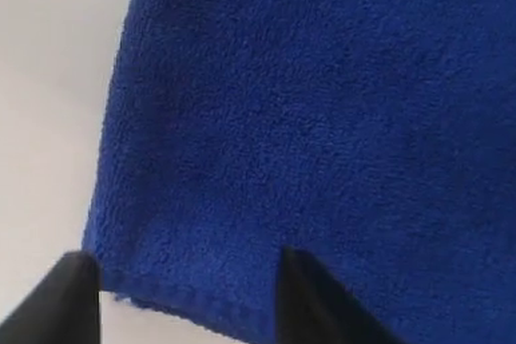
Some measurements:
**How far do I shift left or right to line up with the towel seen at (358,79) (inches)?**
right by 1.6

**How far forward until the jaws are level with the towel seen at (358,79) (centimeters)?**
4.2

